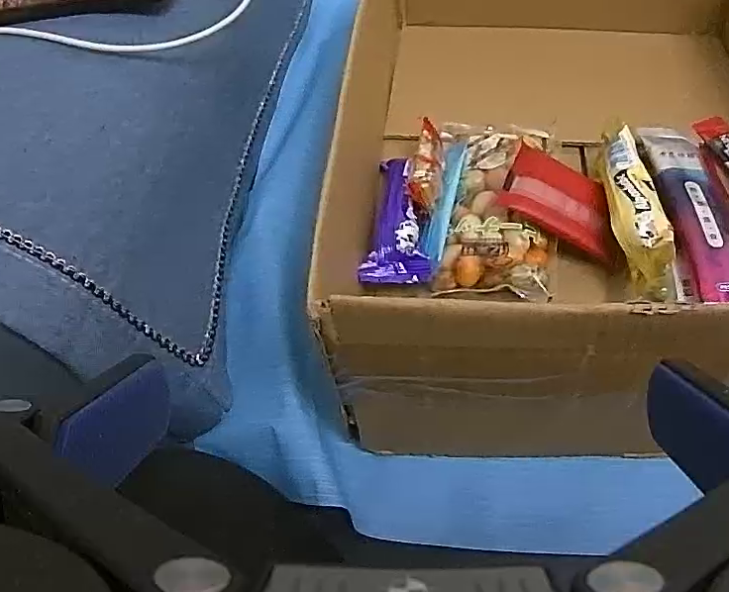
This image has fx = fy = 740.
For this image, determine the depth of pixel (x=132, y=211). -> About 36.5 cm from the camera.
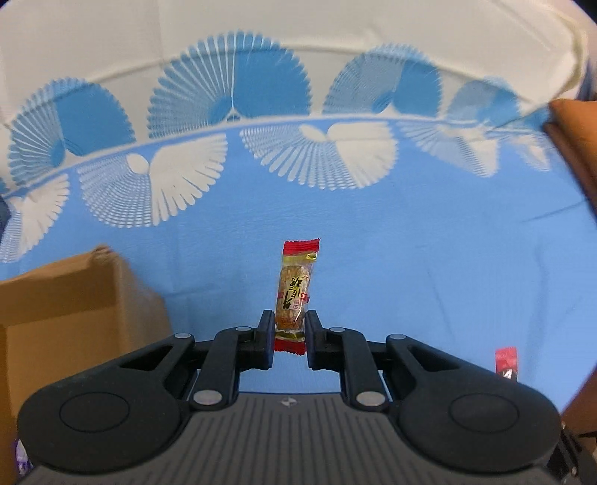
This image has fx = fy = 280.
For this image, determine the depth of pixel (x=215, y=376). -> About 6.8 cm from the camera.
